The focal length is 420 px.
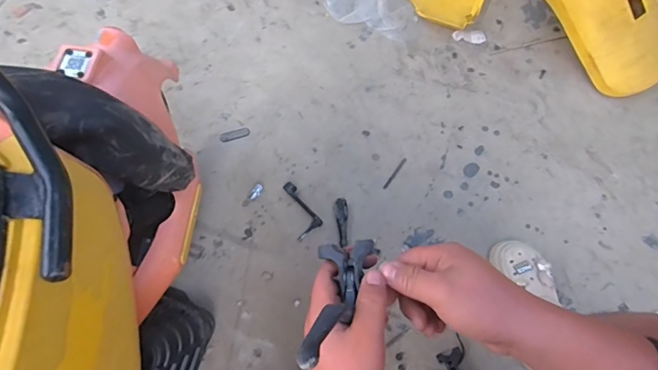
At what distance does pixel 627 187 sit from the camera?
95.7 centimetres

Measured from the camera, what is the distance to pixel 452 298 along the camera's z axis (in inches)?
12.54

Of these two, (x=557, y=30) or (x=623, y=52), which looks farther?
(x=557, y=30)

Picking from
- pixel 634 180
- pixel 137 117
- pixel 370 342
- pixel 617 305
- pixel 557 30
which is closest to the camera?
pixel 370 342

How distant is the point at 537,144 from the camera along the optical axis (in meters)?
0.99

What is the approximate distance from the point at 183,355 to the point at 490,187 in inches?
28.81

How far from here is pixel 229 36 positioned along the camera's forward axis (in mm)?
1147

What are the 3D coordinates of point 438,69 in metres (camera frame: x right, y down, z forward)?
(0.292, -0.306, 1.086)

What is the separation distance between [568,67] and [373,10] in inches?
21.46

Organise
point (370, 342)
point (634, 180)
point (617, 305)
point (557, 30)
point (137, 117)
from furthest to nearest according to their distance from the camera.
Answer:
point (557, 30), point (634, 180), point (617, 305), point (137, 117), point (370, 342)

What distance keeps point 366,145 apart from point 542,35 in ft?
1.93

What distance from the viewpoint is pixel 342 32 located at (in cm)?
113.0

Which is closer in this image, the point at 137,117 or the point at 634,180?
the point at 137,117

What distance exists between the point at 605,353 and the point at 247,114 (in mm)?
914

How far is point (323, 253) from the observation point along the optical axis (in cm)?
38.4

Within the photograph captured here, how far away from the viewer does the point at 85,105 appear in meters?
0.47

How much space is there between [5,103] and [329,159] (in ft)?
2.31

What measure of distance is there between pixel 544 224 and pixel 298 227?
566 mm

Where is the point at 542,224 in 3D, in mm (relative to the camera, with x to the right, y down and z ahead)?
(494, 92, 932)

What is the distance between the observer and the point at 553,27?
109.7 cm

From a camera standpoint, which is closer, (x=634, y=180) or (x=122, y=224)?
(x=122, y=224)

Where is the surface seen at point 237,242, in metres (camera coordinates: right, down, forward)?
(-0.200, 0.127, 0.953)

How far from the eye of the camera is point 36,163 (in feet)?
1.13
